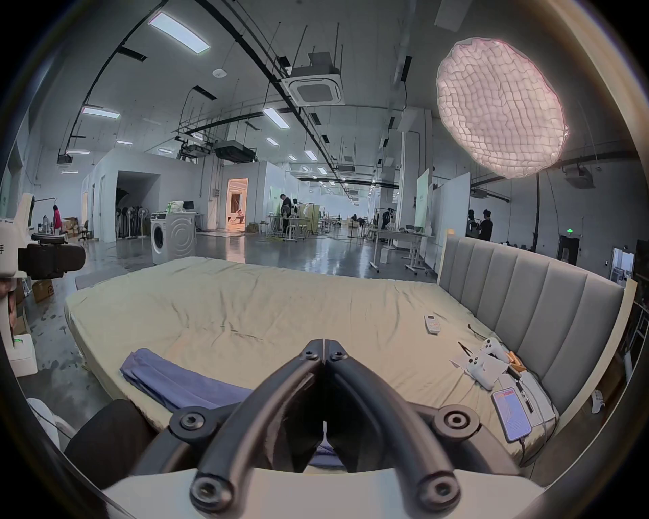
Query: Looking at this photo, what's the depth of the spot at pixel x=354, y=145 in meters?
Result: Somewhere near 7.26 m.
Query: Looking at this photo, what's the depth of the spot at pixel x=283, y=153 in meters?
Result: Somewhere near 7.39 m.
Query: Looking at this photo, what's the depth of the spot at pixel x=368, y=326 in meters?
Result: Somewhere near 0.66 m.
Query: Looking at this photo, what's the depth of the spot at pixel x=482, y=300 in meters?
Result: Somewhere near 0.66 m.
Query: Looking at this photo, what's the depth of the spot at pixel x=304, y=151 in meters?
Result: Somewhere near 7.15 m.
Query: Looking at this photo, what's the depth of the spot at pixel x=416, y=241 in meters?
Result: Somewhere near 3.38 m.
